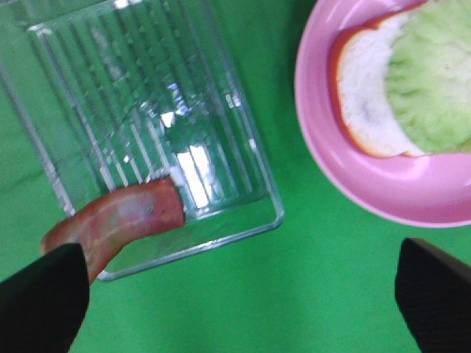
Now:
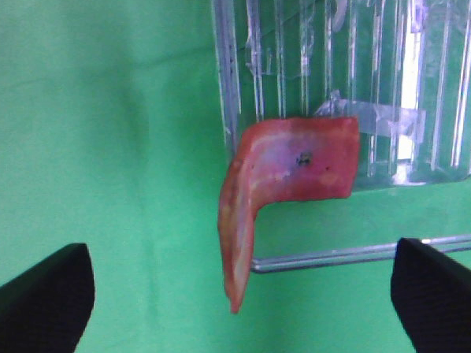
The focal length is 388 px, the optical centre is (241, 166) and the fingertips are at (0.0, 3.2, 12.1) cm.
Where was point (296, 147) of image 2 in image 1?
[141, 203]
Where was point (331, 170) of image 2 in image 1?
[166, 212]
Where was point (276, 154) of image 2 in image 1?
[129, 209]
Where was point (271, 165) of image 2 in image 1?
[126, 217]
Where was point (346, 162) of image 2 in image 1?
[173, 205]
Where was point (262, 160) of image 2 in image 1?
[118, 215]
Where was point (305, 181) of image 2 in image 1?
[154, 222]
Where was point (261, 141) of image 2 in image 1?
[112, 204]
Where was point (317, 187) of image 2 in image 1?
[162, 224]
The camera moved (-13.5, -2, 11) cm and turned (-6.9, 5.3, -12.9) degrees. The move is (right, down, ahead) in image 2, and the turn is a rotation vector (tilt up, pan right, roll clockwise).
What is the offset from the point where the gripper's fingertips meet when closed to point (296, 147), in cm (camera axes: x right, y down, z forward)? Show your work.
Match in image 1: (141, 203)
Lens distortion: small
With the camera's turn undone = (141, 203) rotated by (6.9, -5.3, 12.9) degrees = (101, 129)
Shift in x = 101 - 296 = -195 px
Pixels from centre = 101 - 241 = -140 px
Depth = (focal length * move right - pixels from centre * move ahead) / shift = (388 * (-13.5) - (-140) * 11) / (-195) = (-5238 - (-1540)) / (-195) = -3698 / (-195) = 19.0 cm
Right of the camera = (x - centre x) * depth / focal length = (296 - 241) * 19.0 / 388 = 2.7 cm
Down from the camera = (y - centre y) * depth / focal length = (147 - 166) * 19.0 / 388 = -0.9 cm
Offset = (right, down, depth) - fingertips = (2.7, -0.9, 19.0) - (0.0, 3.2, 12.1) = (2.7, -4.1, 6.9) cm
Between the fingers? no
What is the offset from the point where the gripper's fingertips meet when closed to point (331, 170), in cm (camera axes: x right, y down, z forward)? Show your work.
Match in image 1: (166, 212)
Lens distortion: small
With the camera's turn undone = (166, 212) rotated by (6.9, -5.3, 12.9) degrees = (125, 144)
Shift in x = 125 - 331 = -206 px
Pixels from centre = 125 - 241 = -116 px
Depth = (focal length * move right - pixels from centre * move ahead) / shift = (388 * (-13.5) - (-116) * 11) / (-206) = (-5238 - (-1276)) / (-206) = -3962 / (-206) = 19.2 cm
Right of the camera = (x - centre x) * depth / focal length = (331 - 241) * 19.2 / 388 = 4.5 cm
Down from the camera = (y - centre y) * depth / focal length = (170 - 166) * 19.2 / 388 = 0.2 cm
Offset = (right, down, depth) - fingertips = (4.5, 0.2, 19.2) - (0.0, 3.2, 12.1) = (4.5, -3.0, 7.1) cm
Between the fingers? no
